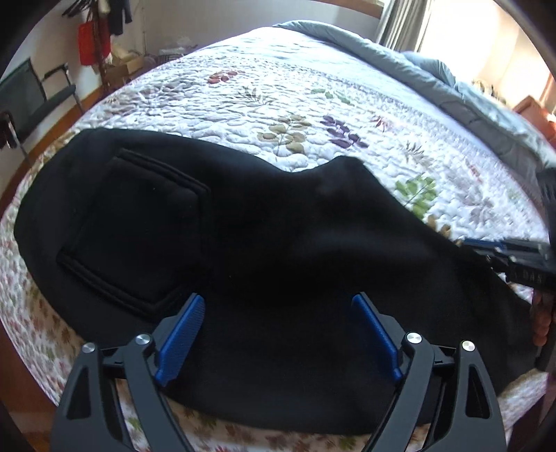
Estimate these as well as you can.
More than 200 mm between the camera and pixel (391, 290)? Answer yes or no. No.
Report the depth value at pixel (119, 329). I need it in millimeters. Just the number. 104
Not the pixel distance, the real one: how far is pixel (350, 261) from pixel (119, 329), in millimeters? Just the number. 168
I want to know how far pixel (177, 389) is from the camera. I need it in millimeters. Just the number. 96
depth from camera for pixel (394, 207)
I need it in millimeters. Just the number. 167
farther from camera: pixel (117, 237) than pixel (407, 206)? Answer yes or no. No.
